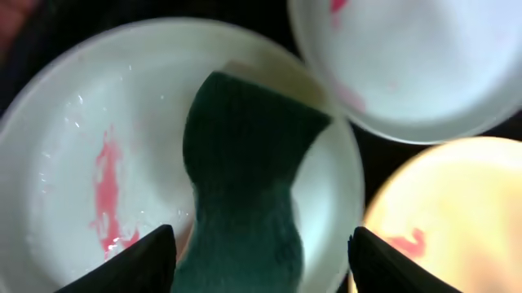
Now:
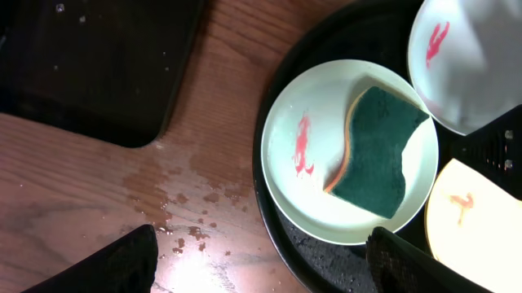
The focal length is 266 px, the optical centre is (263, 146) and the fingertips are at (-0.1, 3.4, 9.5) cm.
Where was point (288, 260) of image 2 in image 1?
out of view
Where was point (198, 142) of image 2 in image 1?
out of view
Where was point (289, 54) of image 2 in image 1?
[39, 11]
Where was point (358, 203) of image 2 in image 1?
out of view
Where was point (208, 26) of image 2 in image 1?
out of view
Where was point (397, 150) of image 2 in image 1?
[280, 187]
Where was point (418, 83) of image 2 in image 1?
[312, 58]
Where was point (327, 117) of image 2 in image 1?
[158, 139]
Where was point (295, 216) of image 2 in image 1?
out of view
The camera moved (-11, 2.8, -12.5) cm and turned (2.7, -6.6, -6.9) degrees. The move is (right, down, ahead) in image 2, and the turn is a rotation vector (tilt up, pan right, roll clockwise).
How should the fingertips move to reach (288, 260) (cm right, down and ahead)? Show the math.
Match in image 1: out of view, so can't triangulate
Estimated depth ~ 26.0 cm
Right of the camera ~ 2.5 cm
Down from the camera ~ 11.3 cm
Offset = (right, down, depth) - fingertips = (2.5, 11.3, 26.0) - (-0.1, 3.4, 9.5) = (2.6, 7.9, 16.5) cm
Between the fingers? no
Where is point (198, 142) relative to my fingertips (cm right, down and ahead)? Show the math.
Match in image 1: out of view, so can't triangulate
Estimated depth ~ 27.3 cm
Right of the camera = (x - centre x) * depth / focal length = (198 - 263) * 27.3 / 266 = -6.7 cm
Down from the camera = (y - centre y) * depth / focal length = (142 - 146) * 27.3 / 266 = -0.4 cm
Offset = (right, down, depth) - fingertips = (-6.7, -0.4, 27.3) - (-0.1, 3.4, 9.5) = (-6.6, -3.8, 17.8) cm
Between the fingers? no
